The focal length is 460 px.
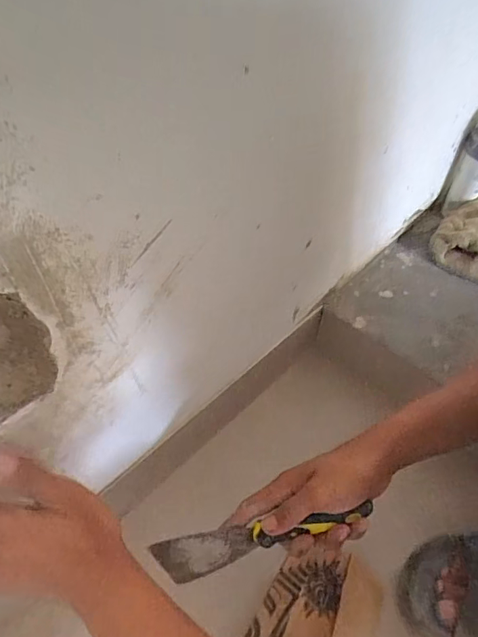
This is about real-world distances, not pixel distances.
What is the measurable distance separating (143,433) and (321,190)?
0.303 meters

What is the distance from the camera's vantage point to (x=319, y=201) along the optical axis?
47.5 cm

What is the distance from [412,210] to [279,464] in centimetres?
42.4

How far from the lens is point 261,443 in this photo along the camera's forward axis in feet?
2.185

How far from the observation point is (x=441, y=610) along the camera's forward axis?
479mm

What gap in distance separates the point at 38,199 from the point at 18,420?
0.539 ft

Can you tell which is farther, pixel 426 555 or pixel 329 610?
pixel 426 555

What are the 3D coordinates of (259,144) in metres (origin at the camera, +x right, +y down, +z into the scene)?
(0.017, -0.140, 0.373)

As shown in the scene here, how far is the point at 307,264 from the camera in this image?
0.533 metres

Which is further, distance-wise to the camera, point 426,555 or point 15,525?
point 426,555

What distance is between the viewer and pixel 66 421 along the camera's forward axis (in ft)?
1.183

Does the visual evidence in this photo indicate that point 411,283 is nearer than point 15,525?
No

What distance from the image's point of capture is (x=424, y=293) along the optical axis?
2.206 ft

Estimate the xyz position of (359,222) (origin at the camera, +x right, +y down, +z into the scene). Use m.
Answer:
(0.151, -0.121, 0.582)

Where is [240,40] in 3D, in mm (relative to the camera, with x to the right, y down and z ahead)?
(1, -156, 260)

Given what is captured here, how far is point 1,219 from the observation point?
0.741ft

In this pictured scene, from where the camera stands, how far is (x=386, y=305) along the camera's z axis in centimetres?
65.5

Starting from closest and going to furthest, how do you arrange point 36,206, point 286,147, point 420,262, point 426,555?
point 36,206 < point 286,147 < point 426,555 < point 420,262

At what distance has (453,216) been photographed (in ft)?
2.315

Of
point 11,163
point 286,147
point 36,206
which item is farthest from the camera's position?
point 286,147

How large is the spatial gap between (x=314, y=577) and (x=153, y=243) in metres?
0.344

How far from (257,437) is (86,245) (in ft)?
1.511

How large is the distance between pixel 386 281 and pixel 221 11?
1.699ft
